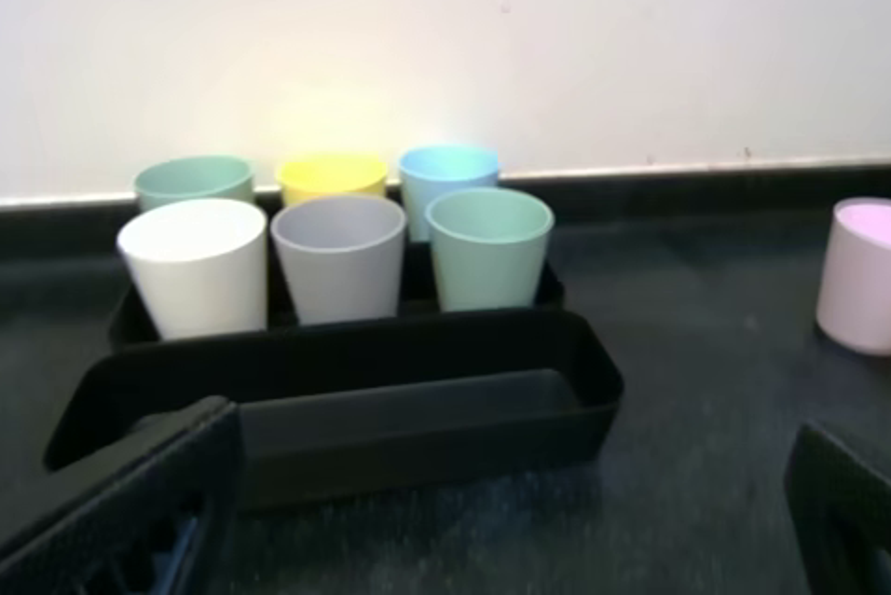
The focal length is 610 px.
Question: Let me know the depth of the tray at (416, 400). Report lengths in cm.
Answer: 34 cm

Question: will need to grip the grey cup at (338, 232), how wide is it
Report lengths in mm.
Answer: 64 mm

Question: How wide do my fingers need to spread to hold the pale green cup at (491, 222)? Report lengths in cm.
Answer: 6 cm

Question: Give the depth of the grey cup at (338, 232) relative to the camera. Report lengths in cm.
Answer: 36 cm

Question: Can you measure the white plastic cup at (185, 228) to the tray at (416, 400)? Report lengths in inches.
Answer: 6 in

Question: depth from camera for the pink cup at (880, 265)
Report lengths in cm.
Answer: 36 cm

